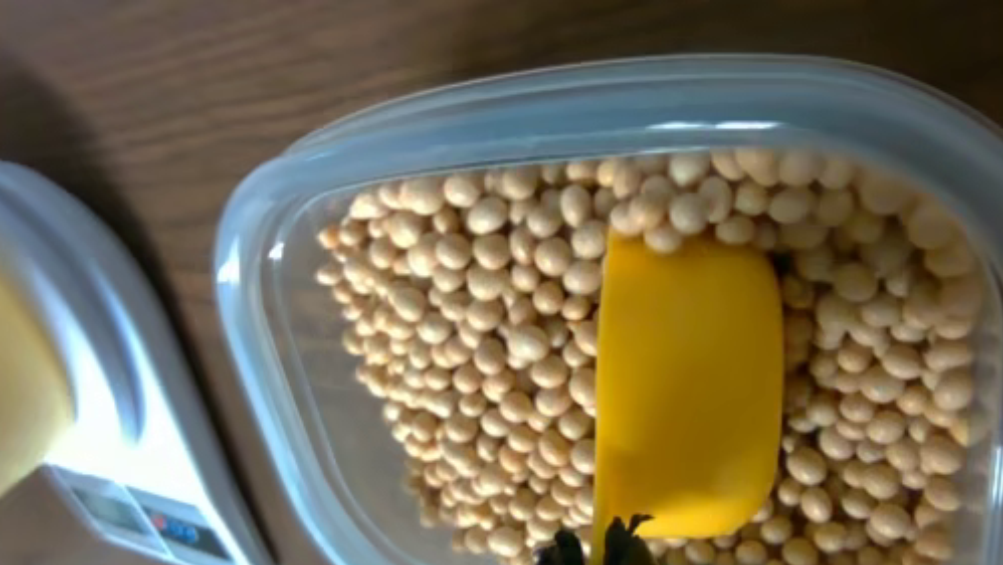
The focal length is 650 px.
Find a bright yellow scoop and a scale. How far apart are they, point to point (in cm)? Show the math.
Bright yellow scoop: at (690, 310), depth ≈ 10.8 cm
Scale: at (135, 465), depth ≈ 31.7 cm
Difference in the image plane ≈ 24.2 cm
Depth difference = 31.7 - 10.8 = 20.9 cm
Total distance = sqrt(difference in the image plane^2 + depth difference^2) = sqrt(24.2^2 + 20.9^2) = 32.0 cm
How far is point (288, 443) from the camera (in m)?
0.160
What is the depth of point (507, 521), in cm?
16.1
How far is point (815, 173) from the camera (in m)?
0.096
